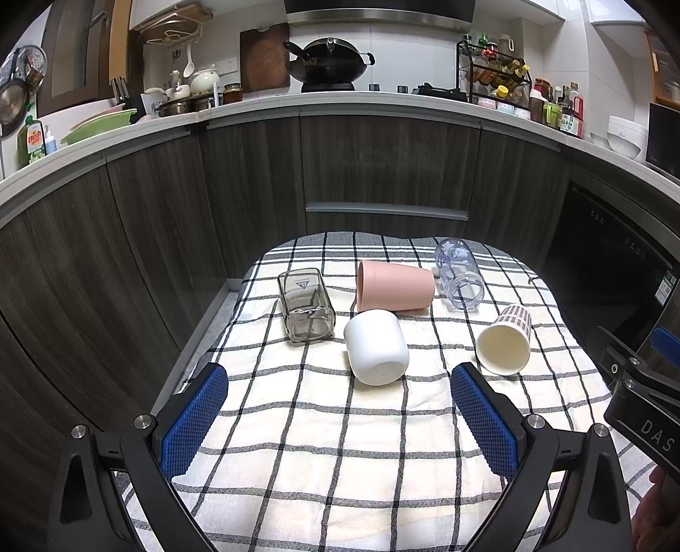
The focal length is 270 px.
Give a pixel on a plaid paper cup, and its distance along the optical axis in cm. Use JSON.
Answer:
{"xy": [505, 340], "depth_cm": 27.2}

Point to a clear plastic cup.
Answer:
[459,274]

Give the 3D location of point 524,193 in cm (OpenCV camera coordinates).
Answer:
(67.8, -31.1, 79.1)

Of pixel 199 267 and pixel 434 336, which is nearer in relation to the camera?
pixel 434 336

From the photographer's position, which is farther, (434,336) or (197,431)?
(434,336)

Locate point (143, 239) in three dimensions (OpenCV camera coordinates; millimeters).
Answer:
(-537, -107, 592)

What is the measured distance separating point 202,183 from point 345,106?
569 mm

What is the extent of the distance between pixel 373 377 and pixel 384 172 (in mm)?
730

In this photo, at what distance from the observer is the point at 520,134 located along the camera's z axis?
675 millimetres

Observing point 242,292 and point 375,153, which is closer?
point 242,292

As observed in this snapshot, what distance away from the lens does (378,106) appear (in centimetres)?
70.6

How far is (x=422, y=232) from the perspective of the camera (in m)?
0.936

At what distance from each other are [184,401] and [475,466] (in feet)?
0.870

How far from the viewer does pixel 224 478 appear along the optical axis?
0.184 metres

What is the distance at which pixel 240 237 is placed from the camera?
1015 millimetres

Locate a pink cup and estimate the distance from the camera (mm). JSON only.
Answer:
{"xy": [395, 285], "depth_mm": 358}

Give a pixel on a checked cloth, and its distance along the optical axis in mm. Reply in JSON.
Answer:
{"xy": [325, 452], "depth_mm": 219}

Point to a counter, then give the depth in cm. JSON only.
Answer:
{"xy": [342, 102], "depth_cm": 69.3}

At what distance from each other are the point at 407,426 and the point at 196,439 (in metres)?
0.230

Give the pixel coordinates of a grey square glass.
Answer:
[305, 305]

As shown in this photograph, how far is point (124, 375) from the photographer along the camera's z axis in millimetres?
498

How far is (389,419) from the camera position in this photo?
0.250 metres

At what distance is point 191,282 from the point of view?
85.4 centimetres
